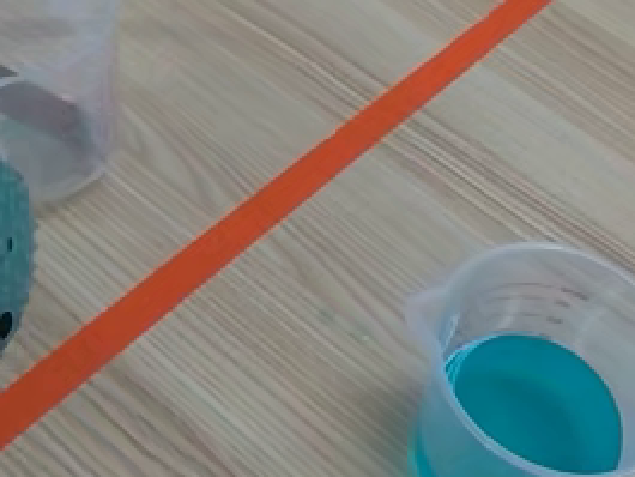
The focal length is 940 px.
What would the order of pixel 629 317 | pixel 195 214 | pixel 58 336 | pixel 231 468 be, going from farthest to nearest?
pixel 195 214 > pixel 58 336 > pixel 231 468 > pixel 629 317

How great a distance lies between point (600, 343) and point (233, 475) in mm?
152

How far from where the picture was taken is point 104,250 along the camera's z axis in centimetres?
44.7

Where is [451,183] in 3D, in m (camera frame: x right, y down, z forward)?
(0.067, -0.028, 0.470)

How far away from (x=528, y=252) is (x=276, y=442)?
0.131 meters

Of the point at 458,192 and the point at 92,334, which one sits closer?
the point at 92,334

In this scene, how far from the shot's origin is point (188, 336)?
1.382 ft

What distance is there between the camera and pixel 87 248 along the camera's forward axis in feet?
1.470

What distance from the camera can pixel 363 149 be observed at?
481 mm

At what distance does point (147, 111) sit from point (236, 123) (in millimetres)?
44

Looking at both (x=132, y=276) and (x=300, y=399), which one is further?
(x=132, y=276)

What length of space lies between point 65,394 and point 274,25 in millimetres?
233

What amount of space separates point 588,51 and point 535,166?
0.323 feet

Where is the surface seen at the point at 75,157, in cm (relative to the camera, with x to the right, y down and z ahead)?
(-10.5, -3.7, 44.1)

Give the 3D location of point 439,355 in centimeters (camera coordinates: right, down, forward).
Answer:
(4.2, 4.0, 32.0)

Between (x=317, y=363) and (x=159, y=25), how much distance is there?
0.223 meters

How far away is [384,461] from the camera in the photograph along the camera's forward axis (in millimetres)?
388

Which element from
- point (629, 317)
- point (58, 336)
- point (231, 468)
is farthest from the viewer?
point (58, 336)

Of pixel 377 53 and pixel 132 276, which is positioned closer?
pixel 132 276

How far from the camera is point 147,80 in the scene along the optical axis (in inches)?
19.98

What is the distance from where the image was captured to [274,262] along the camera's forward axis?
1.453 feet

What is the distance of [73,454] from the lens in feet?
1.288

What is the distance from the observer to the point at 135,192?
466mm
